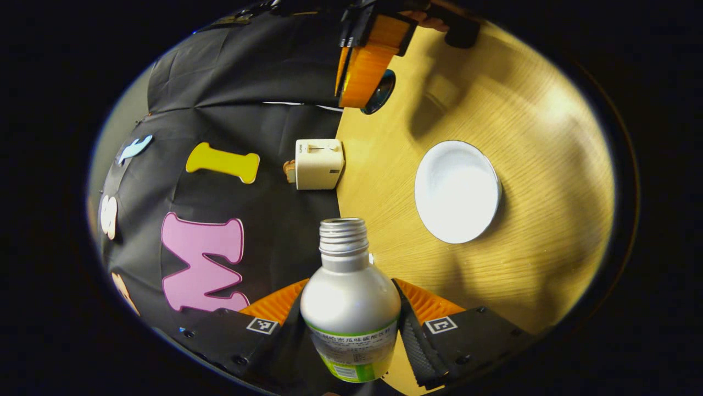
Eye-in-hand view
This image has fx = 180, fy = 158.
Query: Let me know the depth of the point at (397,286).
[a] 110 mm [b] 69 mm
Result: a
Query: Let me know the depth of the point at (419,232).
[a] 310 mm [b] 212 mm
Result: b
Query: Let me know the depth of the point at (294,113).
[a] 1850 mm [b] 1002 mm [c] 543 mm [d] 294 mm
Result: c
